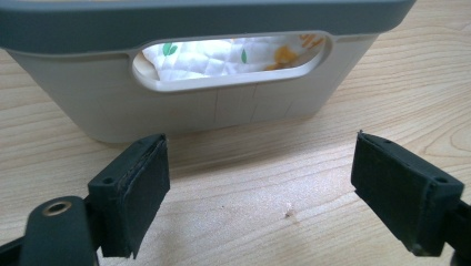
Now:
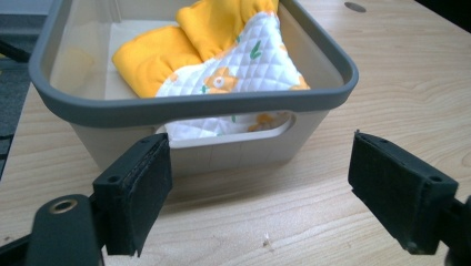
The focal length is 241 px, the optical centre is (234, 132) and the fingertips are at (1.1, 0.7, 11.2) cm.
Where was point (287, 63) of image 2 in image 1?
out of view
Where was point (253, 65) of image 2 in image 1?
out of view
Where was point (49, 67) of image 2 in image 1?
out of view
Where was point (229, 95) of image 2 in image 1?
[237, 2]
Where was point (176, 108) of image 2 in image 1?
[157, 20]
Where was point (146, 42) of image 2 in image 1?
out of view
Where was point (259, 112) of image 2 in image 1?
[281, 34]
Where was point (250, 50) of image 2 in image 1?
out of view
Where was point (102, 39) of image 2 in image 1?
out of view
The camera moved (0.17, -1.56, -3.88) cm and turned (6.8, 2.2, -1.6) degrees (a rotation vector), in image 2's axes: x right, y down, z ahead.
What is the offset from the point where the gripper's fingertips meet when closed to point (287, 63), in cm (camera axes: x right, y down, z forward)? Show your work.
In image 1: out of view, so can't triangulate
Estimated depth: about 16.8 cm
Right of the camera = (x - centre x) * depth / focal length = (287 - 234) * 16.8 / 241 = 3.7 cm
Down from the camera = (y - centre y) * depth / focal length = (63 - 132) * 16.8 / 241 = -4.8 cm
Offset = (right, down, depth) - fingertips = (3.7, -4.8, 16.8) - (1.1, 0.7, 11.2) = (2.6, -5.5, 5.6) cm
Would closing now pinch that exact spot? no
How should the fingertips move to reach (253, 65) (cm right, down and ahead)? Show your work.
In image 1: out of view, so can't triangulate
Estimated depth: about 18.2 cm
Right of the camera = (x - centre x) * depth / focal length = (253 - 234) * 18.2 / 241 = 1.4 cm
Down from the camera = (y - centre y) * depth / focal length = (65 - 132) * 18.2 / 241 = -5.1 cm
Offset = (right, down, depth) - fingertips = (1.4, -5.1, 18.2) - (1.1, 0.7, 11.2) = (0.3, -5.8, 7.0) cm
Would closing now pinch that exact spot? no
